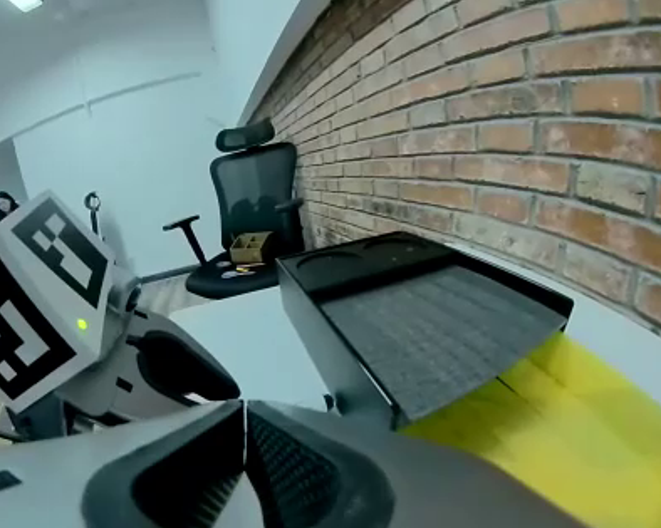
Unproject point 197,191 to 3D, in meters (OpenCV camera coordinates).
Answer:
(-1.286, -0.742, 2.216)

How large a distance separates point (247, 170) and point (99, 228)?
1877 millimetres

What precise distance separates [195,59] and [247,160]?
1767 mm

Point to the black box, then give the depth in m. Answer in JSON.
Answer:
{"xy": [435, 314], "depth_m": 0.223}

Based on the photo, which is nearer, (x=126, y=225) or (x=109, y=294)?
(x=109, y=294)

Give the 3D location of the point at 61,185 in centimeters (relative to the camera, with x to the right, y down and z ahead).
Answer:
(-251.1, -82.8, 148.9)

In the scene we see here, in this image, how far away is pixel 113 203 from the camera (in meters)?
1.820

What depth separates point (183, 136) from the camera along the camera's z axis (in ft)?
6.615

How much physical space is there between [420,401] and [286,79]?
141.9 cm

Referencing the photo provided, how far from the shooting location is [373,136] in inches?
28.54

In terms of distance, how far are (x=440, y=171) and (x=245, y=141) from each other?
106.0cm

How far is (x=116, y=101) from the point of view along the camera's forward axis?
5.194 feet

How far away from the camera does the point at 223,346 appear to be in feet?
0.922

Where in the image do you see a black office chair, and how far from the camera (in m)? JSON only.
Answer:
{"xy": [250, 213], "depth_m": 1.309}

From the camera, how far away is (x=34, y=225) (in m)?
0.058

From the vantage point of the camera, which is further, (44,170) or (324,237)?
(44,170)

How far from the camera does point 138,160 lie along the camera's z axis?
1.847 m

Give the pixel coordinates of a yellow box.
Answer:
(603, 441)

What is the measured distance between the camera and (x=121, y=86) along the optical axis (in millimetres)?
1565

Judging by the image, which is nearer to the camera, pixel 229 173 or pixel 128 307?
pixel 128 307
